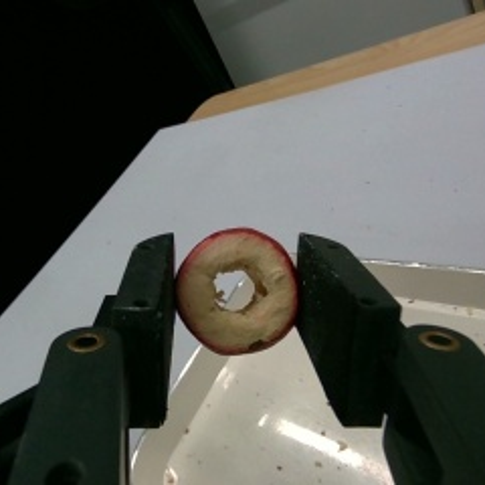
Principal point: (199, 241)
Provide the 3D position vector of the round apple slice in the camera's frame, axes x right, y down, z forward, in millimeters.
8, 16, 82

